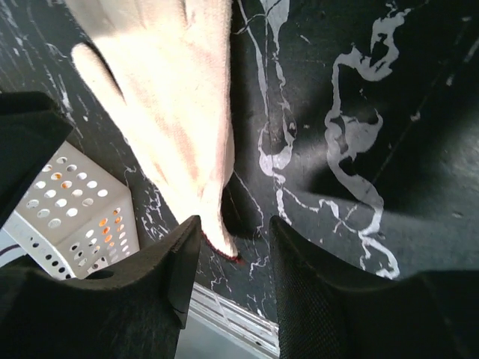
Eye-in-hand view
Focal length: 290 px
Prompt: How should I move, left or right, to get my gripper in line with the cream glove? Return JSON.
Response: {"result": "left"}

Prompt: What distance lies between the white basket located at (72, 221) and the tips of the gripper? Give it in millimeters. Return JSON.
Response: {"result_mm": 170}

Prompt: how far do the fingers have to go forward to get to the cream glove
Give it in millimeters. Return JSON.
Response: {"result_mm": 64}

